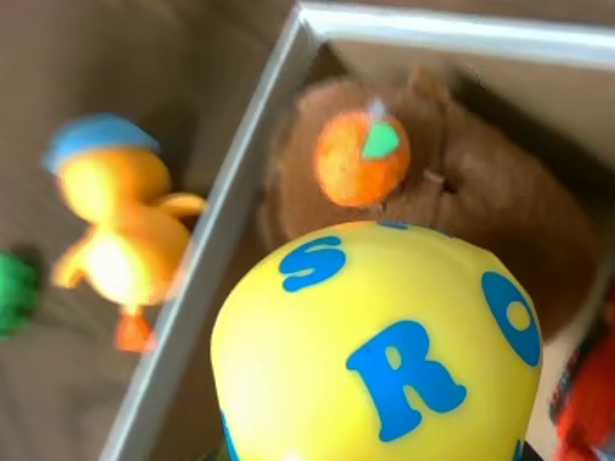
Prompt: Less than 0.5 m from the camera: is that where pixel (111,246) is? Yes or no?
Response: Yes

Prompt: Less than 0.8 m from the camera: is that where pixel (25,395) is? Yes or no?
Response: Yes

Prompt: Less than 0.04 m from the camera: is that where pixel (431,265) is? Yes or no?
Response: No

Prompt: Less than 0.3 m from the camera: is that where pixel (568,107) is? Yes or no?
Response: Yes

Prompt: Less than 0.14 m from the camera: is that where pixel (353,279) is? Yes or no?
Response: Yes

Prompt: Less than 0.1 m from the camera: is that where pixel (517,118) is? Yes or no?
Response: No

Prompt: What distance separates pixel (575,88) from the camera, in m? Just the number.
Response: 0.152

Prompt: how far away is pixel (25,395) from pixel (431,265)
Report lengths in m. Just the number.
Response: 0.320

